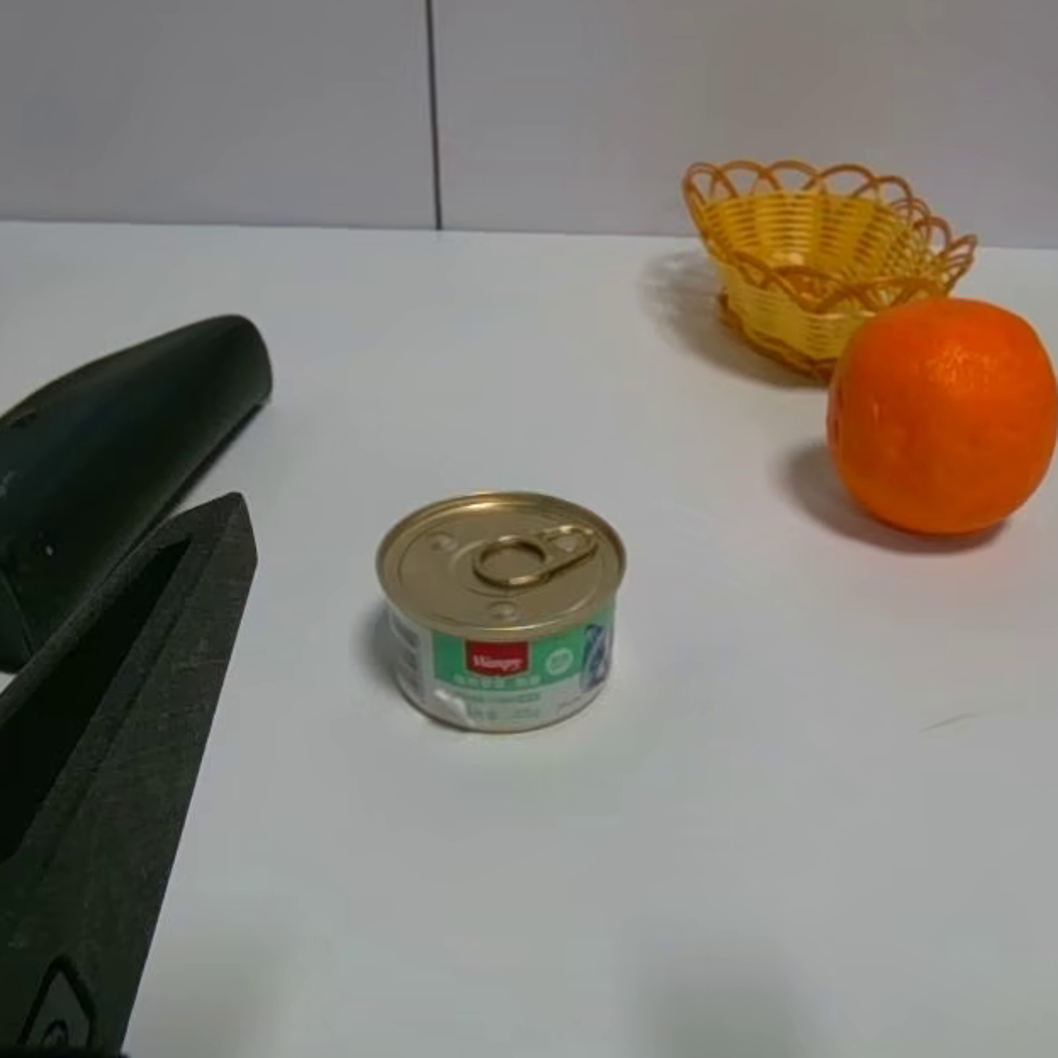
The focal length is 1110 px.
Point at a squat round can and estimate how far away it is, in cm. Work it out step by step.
Position in the image: (501, 562)
Endpoints: (386, 612), (613, 612)
Size in pixels = 613 - 386 = 227 px
True size ≈ 5.8 cm
Distance from the camera = focal length * true size / size in pixels = 1110 * 5.8 / 227 = 28.4 cm
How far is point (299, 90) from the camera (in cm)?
59.9
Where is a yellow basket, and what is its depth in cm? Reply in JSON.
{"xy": [826, 240], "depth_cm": 56.4}
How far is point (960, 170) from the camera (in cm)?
61.4
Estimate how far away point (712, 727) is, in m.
0.293
